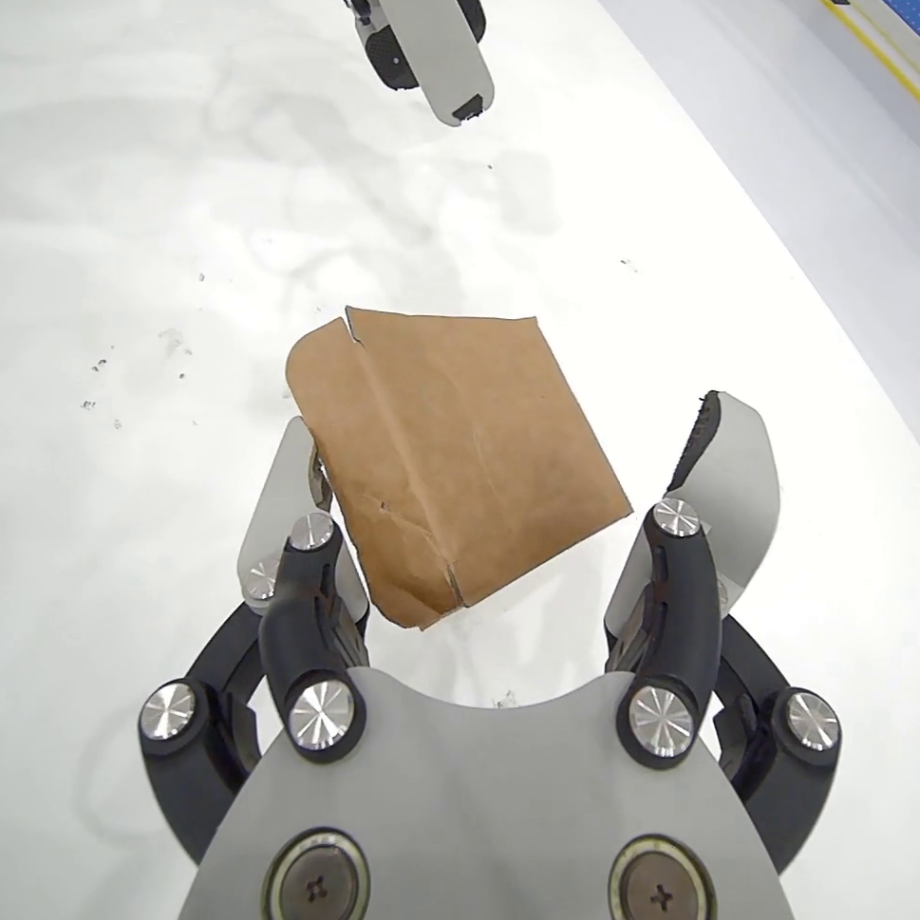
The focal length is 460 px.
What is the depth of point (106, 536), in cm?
19.5
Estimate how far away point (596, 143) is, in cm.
33.4
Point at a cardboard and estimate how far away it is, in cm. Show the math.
Position in the image: (463, 459)
Edges: (379, 313), (515, 578)
Apparent span = sqrt((515 - 379)^2 + (578 - 313)^2) = 298 px
Physical span ≈ 7.8 cm
Distance = focal length * physical span / apparent span = 460 * 7.8 / 298 = 12.0 cm
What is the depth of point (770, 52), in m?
1.716
